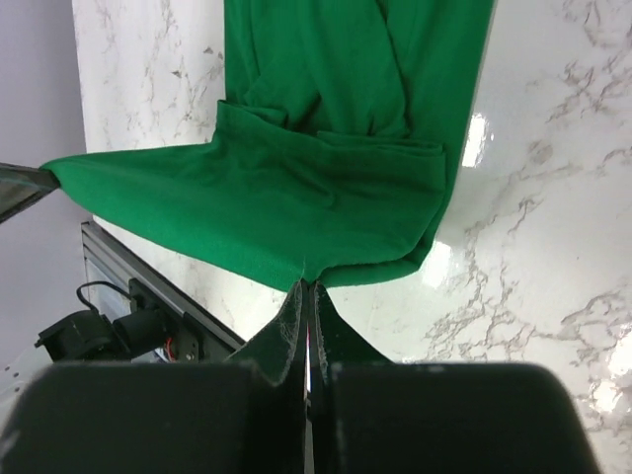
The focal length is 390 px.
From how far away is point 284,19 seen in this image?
0.300 m

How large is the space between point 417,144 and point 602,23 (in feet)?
0.352

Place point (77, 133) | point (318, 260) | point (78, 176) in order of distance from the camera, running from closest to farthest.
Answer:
point (318, 260) → point (78, 176) → point (77, 133)

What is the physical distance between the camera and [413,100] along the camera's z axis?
0.823 ft

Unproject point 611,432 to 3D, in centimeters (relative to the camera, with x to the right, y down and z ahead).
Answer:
(17.4, 11.4, 22.4)

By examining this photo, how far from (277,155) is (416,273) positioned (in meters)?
0.148

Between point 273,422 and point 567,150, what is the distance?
224 mm

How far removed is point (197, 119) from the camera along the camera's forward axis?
0.423 m

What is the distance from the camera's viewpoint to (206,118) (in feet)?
1.346

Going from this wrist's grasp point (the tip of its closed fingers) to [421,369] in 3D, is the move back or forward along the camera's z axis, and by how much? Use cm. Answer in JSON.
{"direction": "back", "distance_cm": 11.5}

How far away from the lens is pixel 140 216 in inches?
8.68

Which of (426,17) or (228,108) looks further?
(228,108)

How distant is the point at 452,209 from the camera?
0.257 metres

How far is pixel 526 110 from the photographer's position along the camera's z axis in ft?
0.708

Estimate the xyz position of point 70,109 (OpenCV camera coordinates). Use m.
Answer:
(-0.420, -0.222, 0.659)

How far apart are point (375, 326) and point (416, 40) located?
0.703 ft

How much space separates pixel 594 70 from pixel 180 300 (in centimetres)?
51.5

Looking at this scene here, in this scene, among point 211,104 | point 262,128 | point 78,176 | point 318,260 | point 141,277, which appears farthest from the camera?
point 141,277

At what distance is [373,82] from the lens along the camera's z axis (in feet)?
0.856

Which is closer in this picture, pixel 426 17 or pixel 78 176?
pixel 426 17

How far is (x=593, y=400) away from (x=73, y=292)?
868 millimetres

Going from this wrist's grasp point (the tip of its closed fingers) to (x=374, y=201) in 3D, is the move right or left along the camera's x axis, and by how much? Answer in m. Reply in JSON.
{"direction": "right", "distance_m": 0.044}

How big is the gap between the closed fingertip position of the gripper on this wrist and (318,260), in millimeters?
14

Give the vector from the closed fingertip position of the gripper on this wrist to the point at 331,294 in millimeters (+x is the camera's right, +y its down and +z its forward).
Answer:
(17, 30, 199)

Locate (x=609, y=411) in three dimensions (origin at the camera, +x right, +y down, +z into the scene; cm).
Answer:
(17.2, 10.1, 22.2)

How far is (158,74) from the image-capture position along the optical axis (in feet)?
1.486
